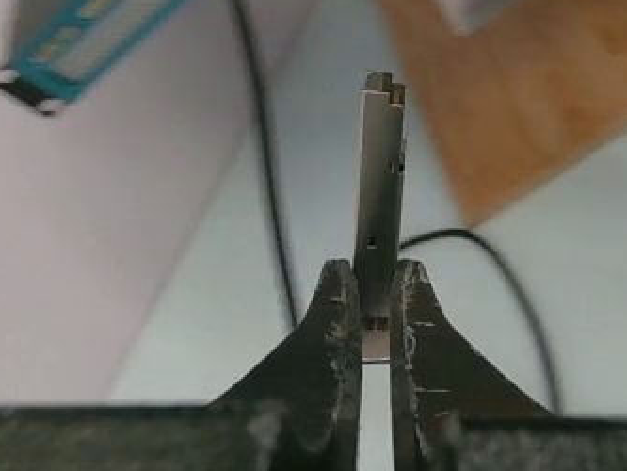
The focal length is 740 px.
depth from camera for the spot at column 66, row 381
73.1 centimeters
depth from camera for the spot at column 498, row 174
54.2 centimeters
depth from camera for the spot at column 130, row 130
71.3 centimeters
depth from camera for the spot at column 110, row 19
40.1 centimeters
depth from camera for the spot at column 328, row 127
70.6 centimeters
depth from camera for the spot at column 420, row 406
8.0 centimeters
